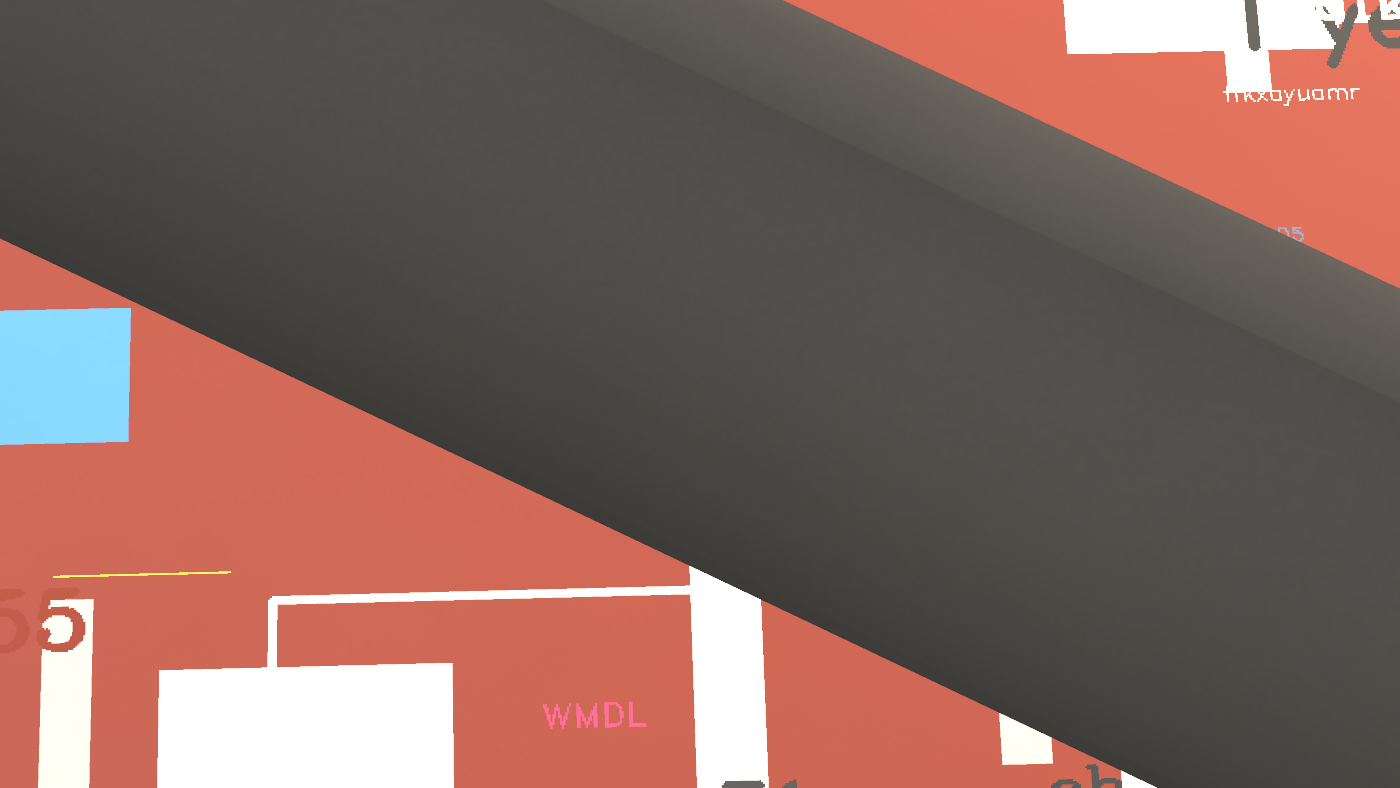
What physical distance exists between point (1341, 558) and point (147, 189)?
4.28 inches

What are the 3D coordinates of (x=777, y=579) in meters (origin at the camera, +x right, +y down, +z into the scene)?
(0.007, 0.017, 0.402)

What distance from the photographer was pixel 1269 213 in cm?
79.5

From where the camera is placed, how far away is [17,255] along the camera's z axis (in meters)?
0.788

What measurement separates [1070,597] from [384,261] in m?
0.066

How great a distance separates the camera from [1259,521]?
38.6cm

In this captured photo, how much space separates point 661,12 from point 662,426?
3.7 cm

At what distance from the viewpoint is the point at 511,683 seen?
2.484 feet

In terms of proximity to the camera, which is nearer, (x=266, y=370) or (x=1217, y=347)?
(x=1217, y=347)

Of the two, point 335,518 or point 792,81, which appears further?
point 335,518

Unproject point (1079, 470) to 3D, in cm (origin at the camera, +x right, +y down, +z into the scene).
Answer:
(3.3, 0.7, 38.7)

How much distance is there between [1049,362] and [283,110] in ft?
0.229

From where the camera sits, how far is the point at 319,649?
29.89 inches

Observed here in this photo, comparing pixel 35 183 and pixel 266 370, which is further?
pixel 266 370

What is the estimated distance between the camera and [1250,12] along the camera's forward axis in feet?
2.662

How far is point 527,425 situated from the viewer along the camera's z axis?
15.71 inches

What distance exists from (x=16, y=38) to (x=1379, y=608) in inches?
5.03

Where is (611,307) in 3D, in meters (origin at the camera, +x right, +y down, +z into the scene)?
(-0.008, -0.007, 0.390)

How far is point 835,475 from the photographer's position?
1.283ft

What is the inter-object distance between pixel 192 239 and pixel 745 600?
0.373 m

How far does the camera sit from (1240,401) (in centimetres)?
38.8
